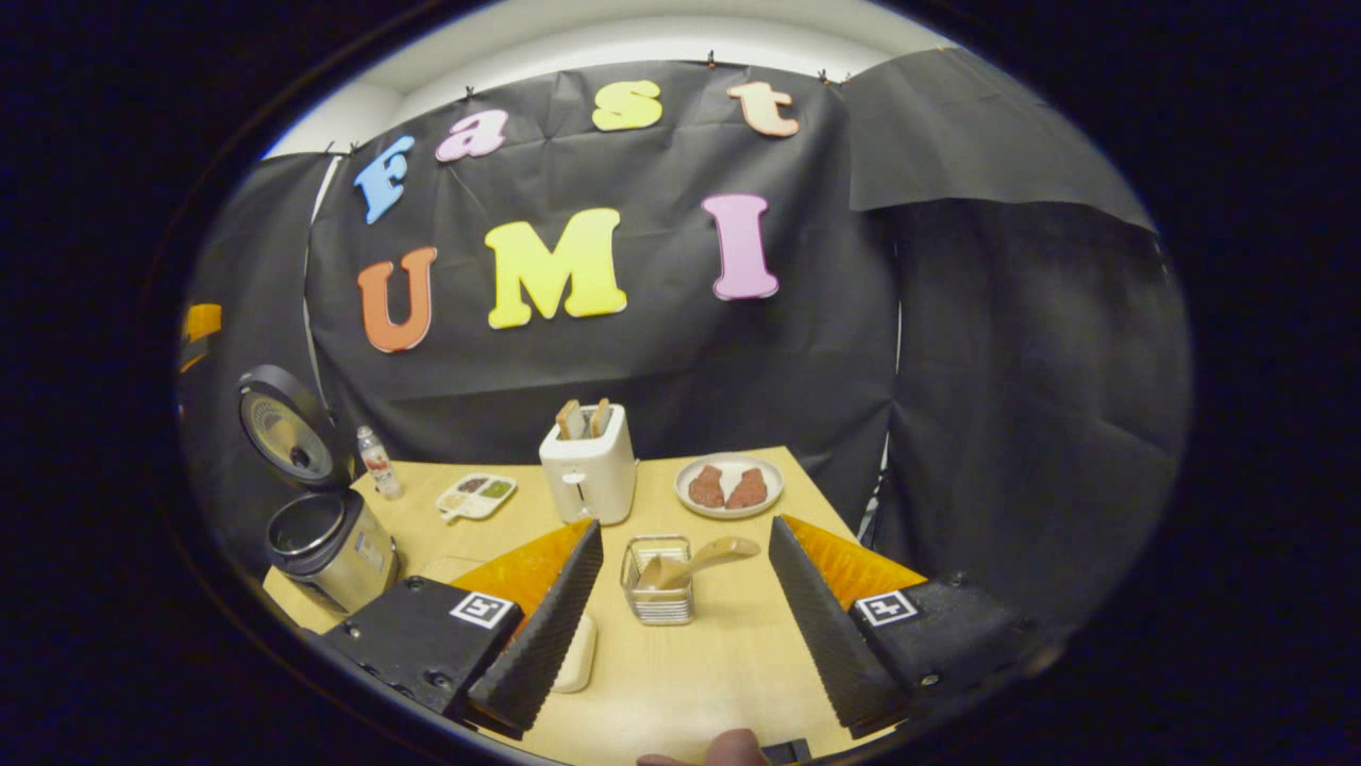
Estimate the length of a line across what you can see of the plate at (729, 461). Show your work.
True size ≈ 19.8 cm
Opposite edges: (675, 485), (782, 485)
Size in the image = 782 - 675 = 107 px
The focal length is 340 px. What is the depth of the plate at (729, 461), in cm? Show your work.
Distance = focal length · true size / size in the image = 340 · 19.8 / 107 = 62.9 cm
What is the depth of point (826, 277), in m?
0.81
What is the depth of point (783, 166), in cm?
72.2
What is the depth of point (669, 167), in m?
0.72
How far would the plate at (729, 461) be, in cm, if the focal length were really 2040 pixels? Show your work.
Distance = focal length · true size / size in the image = 2040 · 19.8 / 107 = 377.5 cm
